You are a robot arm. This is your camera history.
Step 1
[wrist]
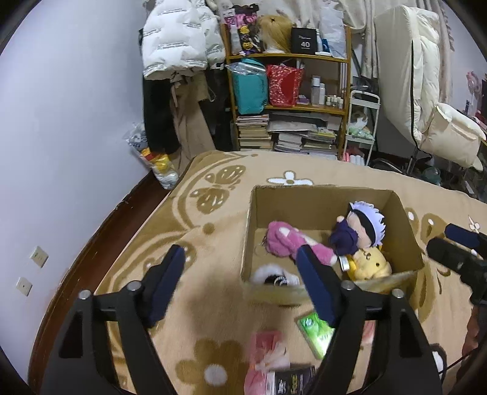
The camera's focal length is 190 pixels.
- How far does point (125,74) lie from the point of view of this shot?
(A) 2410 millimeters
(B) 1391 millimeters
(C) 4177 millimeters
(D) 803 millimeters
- (D)
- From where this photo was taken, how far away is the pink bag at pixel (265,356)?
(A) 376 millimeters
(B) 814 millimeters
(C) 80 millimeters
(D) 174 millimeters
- (D)
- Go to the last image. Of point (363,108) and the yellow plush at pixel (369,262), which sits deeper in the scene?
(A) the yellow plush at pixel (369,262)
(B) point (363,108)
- (B)
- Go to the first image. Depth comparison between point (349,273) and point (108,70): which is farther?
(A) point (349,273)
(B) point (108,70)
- (B)
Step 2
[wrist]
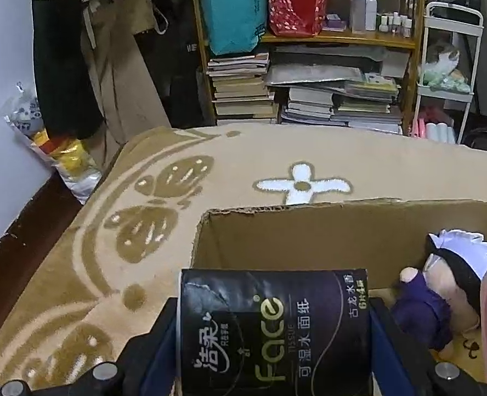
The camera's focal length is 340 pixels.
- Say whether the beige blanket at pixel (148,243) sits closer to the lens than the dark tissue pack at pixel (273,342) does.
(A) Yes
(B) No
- (B)
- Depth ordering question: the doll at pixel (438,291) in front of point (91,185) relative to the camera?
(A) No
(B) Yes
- (B)
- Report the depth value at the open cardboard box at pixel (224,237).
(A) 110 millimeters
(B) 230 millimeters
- (B)
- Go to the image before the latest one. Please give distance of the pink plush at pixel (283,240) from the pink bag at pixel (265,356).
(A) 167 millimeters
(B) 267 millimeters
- (A)
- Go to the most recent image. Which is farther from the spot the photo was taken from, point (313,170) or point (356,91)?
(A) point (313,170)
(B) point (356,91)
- (B)
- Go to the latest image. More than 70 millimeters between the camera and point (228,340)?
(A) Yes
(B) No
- (A)
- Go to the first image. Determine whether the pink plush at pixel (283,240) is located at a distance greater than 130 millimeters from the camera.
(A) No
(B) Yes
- (B)
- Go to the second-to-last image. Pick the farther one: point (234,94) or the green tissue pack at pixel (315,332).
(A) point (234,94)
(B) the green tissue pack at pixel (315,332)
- (A)
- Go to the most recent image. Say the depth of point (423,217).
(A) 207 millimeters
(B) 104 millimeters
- (A)
